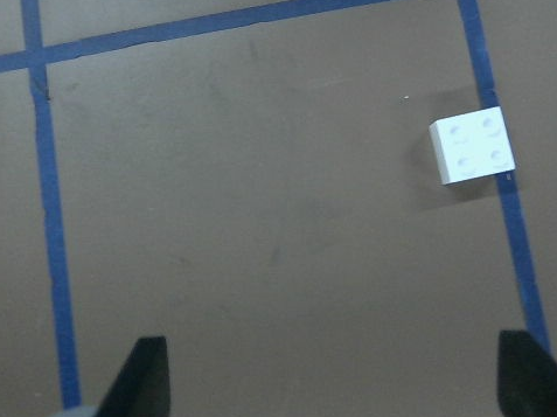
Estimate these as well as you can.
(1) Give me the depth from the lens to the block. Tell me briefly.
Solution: Maybe 26.7 centimeters.
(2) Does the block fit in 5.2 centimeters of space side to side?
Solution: Yes
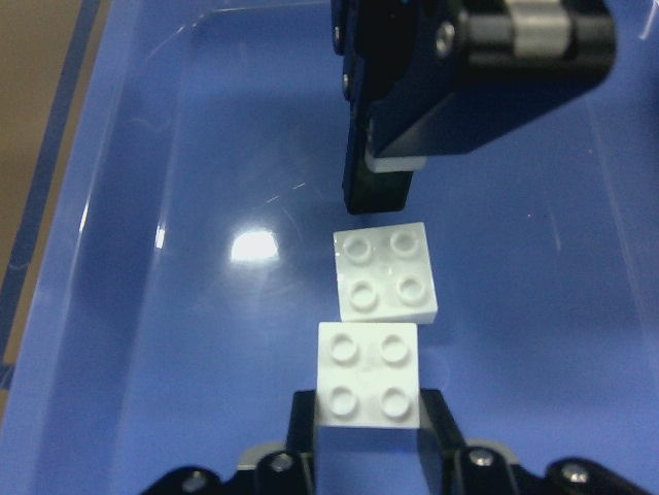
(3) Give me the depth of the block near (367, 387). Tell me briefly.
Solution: Maybe 14.5 centimeters.
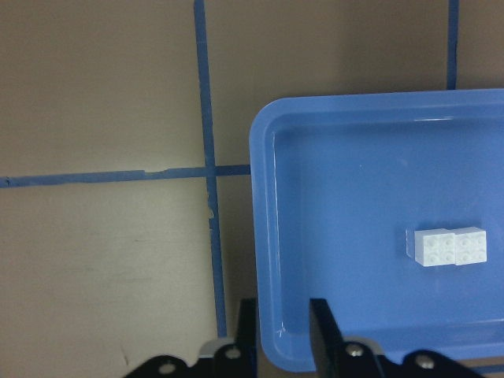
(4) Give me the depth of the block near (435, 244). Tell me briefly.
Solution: Maybe 38.8 centimeters.
